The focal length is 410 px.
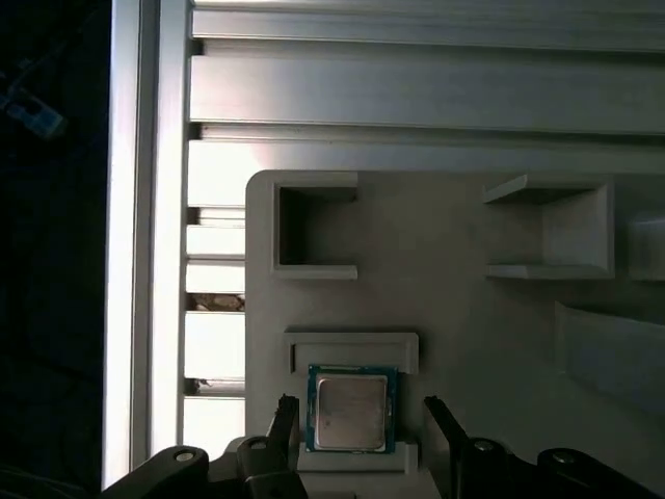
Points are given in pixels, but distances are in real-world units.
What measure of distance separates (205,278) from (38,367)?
1094 millimetres

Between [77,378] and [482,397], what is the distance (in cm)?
111.8

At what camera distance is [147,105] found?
19.3 centimetres

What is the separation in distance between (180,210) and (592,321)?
0.608ft

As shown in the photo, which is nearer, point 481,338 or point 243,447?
point 243,447

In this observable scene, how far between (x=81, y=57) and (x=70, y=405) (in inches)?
34.41

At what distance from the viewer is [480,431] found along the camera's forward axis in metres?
0.186

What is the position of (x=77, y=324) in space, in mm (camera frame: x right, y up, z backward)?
(-637, -174, -1016)

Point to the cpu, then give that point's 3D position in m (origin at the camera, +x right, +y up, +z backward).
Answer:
(350,409), at (0.008, -0.065, -0.172)

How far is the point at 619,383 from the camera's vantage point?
15.1cm

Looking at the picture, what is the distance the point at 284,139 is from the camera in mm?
195

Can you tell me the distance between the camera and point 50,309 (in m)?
1.011

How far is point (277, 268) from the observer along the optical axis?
0.477 feet

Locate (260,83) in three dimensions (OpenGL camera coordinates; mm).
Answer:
(-34, 80, -192)

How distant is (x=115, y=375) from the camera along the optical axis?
18.9 centimetres

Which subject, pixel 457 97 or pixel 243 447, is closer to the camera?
pixel 243 447

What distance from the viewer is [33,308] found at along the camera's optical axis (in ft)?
3.309
